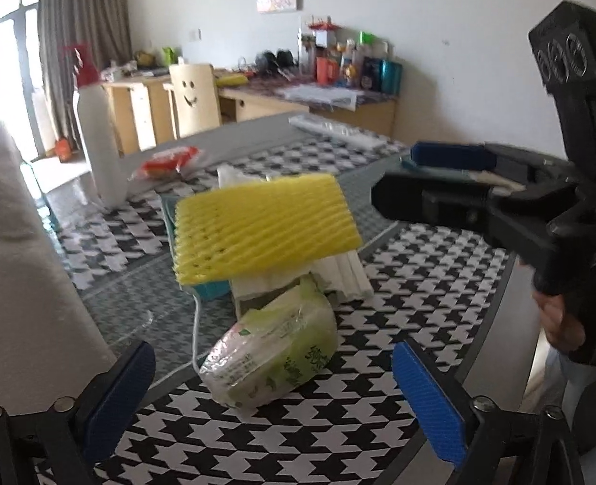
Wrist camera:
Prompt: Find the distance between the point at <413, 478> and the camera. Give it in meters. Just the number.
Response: 0.114

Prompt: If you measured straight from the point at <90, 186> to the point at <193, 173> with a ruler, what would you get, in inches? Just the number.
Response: 6.4

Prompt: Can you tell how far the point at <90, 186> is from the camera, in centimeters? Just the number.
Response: 34.3

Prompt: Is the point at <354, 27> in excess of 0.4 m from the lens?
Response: yes

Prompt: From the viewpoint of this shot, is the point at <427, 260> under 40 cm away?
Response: yes

